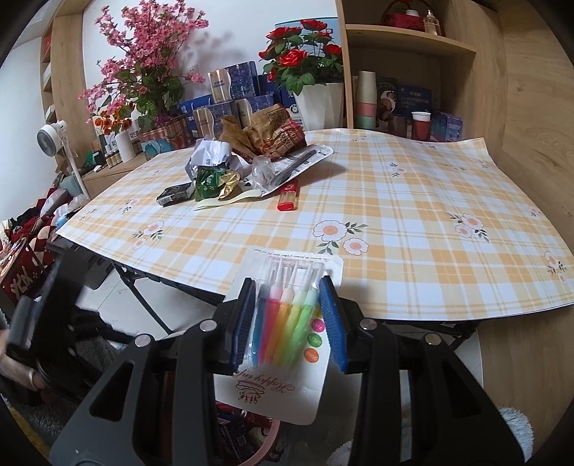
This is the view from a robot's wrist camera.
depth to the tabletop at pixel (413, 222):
24.7 cm
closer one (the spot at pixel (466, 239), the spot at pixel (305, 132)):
The spot at pixel (466, 239)
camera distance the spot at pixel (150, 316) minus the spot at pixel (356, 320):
64.0 cm
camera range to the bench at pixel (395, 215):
26.4 cm
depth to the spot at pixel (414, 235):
22.8 cm
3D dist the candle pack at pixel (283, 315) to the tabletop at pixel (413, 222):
21.8 cm
